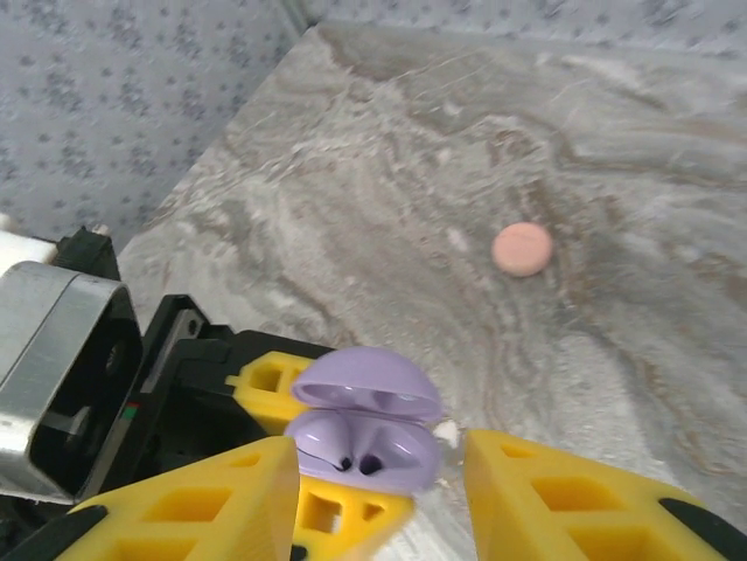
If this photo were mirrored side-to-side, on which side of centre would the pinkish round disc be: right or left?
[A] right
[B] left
[B] left
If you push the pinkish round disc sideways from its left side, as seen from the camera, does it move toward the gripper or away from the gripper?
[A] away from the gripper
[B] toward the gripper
[A] away from the gripper
